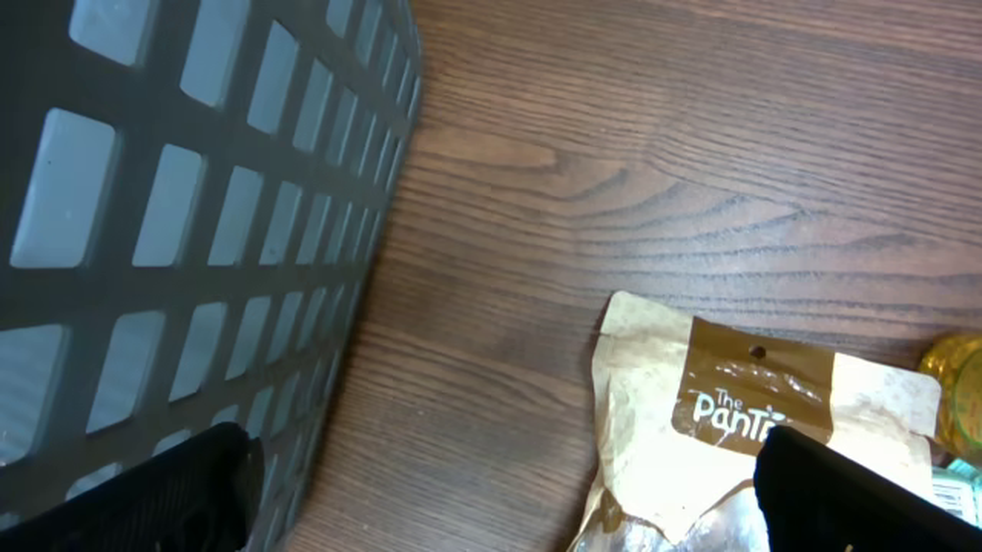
Taking the point where the gripper's fingers meet when closed as the origin, give the x, y, z location of the packet in inches along the camera axes, x right, y down, z forward.
(4.0, 0.7, 5.7)
the fingertips are the origin. camera axes are x right, y down, z forward. where is the bottle, in inches?
(8.5, 0.2, 5.3)
